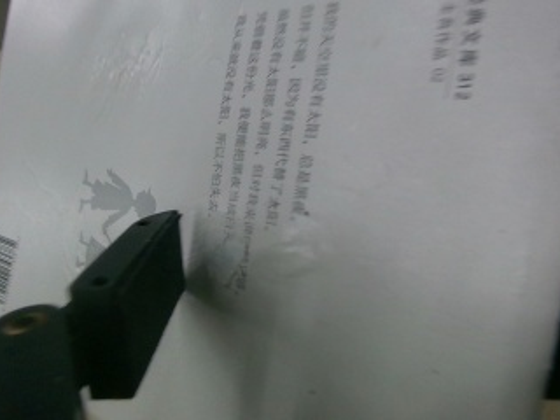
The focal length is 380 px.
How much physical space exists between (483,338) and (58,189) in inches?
5.09

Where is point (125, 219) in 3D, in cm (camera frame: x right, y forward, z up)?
(-4.3, 10.5, -0.3)

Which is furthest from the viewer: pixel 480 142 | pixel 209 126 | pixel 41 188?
pixel 41 188

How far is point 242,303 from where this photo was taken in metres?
0.086

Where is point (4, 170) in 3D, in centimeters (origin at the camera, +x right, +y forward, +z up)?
(-11.3, 15.3, 1.6)

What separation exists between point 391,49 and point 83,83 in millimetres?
100

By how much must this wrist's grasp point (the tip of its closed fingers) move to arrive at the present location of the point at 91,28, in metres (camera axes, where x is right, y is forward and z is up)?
(-0.071, 0.011, 0.067)

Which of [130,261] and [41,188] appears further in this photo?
[41,188]

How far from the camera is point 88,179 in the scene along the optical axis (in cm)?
11.6

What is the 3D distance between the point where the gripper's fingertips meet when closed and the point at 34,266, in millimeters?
100

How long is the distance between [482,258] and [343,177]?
0.029m

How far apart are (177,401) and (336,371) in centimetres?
4.4

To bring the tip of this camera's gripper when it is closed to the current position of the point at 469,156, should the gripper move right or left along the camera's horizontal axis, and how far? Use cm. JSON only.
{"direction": "right", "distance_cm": 2.4}

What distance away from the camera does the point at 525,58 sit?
6.4cm

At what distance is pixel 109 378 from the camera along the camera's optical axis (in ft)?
0.214

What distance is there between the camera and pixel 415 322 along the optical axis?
6.9 cm

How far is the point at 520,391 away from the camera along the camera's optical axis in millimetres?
63

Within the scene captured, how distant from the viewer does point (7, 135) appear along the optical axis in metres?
0.155

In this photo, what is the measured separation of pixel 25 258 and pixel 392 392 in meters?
0.133

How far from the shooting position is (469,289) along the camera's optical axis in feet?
0.214

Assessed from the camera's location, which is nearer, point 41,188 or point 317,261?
point 317,261

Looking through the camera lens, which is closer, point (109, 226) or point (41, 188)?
point (109, 226)

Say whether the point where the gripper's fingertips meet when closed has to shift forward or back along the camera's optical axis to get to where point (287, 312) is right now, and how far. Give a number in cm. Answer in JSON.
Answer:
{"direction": "back", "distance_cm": 3.3}

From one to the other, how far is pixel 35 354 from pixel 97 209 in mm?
67

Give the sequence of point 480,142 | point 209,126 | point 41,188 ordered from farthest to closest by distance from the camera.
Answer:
point 41,188, point 209,126, point 480,142

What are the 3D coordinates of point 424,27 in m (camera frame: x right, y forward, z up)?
(0.027, 0.072, 0.035)

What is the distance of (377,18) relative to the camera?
78mm
